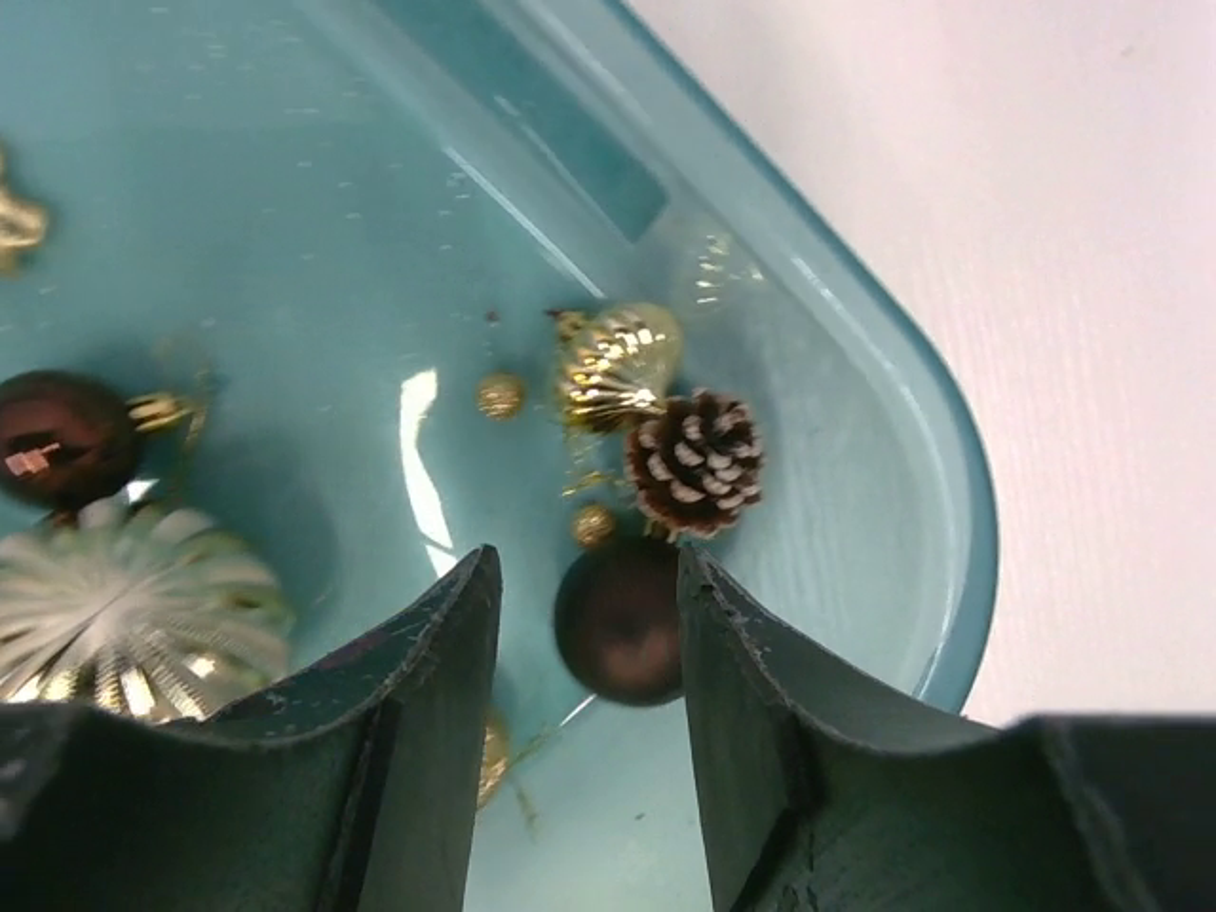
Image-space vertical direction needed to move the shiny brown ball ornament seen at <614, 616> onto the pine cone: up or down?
up
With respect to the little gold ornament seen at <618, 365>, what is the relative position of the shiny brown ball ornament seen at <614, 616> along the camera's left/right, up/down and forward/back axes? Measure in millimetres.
left 1 / down 65 / forward 3
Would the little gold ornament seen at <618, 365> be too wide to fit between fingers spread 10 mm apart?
Yes.
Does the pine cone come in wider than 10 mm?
Yes.
